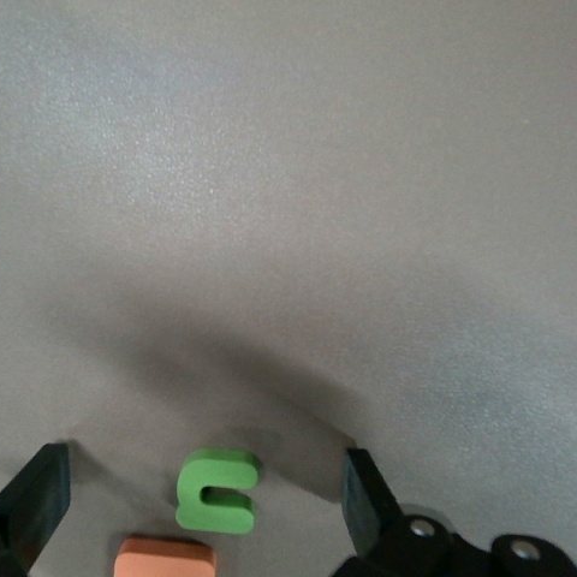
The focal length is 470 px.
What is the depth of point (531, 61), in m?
0.132
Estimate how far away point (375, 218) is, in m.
0.138
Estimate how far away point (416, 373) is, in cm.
14.3
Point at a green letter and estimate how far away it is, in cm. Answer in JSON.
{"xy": [216, 491], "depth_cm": 14.8}
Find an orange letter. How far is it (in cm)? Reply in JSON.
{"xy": [166, 558], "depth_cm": 14.4}
